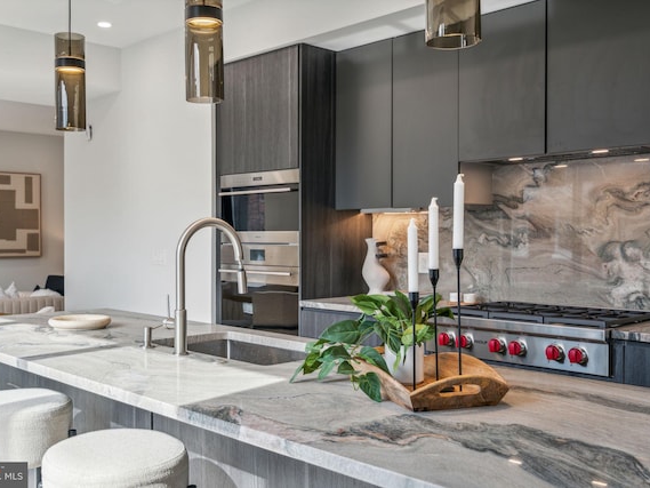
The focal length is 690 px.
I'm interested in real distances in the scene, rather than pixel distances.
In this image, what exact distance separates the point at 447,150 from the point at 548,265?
2.55 ft

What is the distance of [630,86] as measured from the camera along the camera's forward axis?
2881 mm

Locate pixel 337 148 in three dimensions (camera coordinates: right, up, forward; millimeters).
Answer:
(74, 571, 4123)

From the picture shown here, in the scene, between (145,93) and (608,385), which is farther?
(145,93)

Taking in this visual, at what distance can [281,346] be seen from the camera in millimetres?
2486

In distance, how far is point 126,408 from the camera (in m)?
2.28

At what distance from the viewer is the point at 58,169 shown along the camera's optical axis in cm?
993

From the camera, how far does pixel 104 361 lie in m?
2.13

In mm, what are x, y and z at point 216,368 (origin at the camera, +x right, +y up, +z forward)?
(-318, -364, 2023)

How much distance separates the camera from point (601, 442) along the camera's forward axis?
129 cm

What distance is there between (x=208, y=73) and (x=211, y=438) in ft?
3.71

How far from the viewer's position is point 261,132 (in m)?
4.21

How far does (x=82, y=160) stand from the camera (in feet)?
19.1

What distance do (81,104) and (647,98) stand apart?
2.30 metres

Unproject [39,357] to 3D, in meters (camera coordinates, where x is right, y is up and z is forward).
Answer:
(-0.92, -0.36, 2.21)

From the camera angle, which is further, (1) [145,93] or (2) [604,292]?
(1) [145,93]

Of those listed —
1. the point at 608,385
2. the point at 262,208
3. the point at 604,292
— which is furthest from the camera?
the point at 262,208

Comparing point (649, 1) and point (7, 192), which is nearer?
point (649, 1)

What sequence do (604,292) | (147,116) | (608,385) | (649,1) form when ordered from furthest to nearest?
(147,116), (604,292), (649,1), (608,385)

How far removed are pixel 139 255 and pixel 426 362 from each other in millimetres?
3820

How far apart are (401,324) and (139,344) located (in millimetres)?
1166

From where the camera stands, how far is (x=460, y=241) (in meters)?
1.58

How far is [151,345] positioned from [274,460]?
84cm
